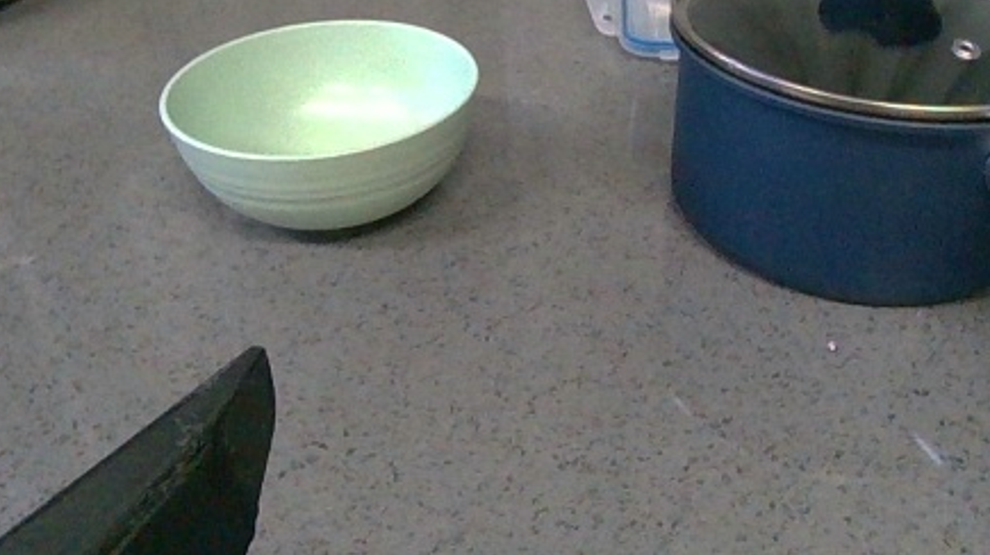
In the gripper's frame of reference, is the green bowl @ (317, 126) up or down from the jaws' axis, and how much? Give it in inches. 5.2 inches down.
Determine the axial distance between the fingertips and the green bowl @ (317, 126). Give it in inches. 12.4 inches.
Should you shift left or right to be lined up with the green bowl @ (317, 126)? Left.
